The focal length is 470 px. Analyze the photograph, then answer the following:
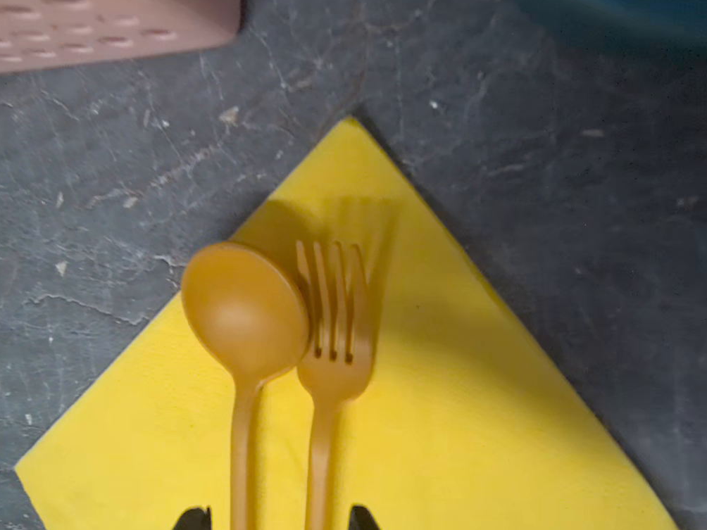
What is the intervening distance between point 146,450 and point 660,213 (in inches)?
6.73

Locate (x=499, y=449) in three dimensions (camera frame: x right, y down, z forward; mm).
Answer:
(38, 47, 135)

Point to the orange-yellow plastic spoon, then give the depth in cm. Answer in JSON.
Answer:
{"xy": [244, 313], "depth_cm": 13.4}

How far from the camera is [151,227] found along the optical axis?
0.15 meters

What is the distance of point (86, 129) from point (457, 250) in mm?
132

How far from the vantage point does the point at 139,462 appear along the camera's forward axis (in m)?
0.17

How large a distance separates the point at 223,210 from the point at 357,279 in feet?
0.16

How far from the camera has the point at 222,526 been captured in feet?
0.53

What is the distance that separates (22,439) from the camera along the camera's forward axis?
18.5 centimetres

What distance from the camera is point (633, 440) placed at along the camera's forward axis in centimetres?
13.0

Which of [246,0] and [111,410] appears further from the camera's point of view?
[111,410]

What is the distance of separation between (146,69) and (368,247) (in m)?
0.09

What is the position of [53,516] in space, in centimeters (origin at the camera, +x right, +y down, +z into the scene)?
(-12.9, 10.2, 18.3)

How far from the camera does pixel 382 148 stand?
5.28 inches

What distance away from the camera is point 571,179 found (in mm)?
125

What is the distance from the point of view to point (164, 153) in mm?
150

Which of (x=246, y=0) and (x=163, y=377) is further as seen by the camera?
(x=163, y=377)

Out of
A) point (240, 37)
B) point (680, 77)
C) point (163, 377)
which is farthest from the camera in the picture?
point (163, 377)
